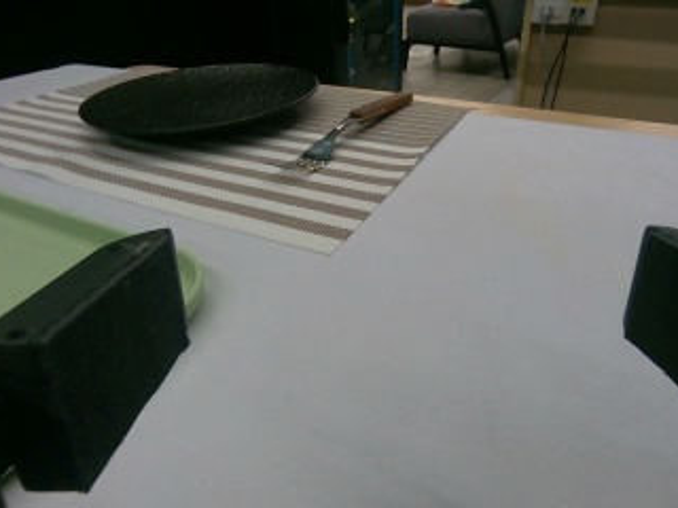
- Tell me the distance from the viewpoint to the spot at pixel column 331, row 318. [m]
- Its depth is about 0.202 m.
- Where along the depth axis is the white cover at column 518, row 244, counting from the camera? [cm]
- Close to 23.6 cm.
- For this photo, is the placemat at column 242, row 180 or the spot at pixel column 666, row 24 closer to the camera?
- The placemat at column 242, row 180 is nearer the lens.
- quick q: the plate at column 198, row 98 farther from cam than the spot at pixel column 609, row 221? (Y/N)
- Y
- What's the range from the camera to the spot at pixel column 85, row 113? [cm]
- 39.9 cm, roughly.
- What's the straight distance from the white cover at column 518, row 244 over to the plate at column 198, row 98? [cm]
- Looks like 35.3 cm.
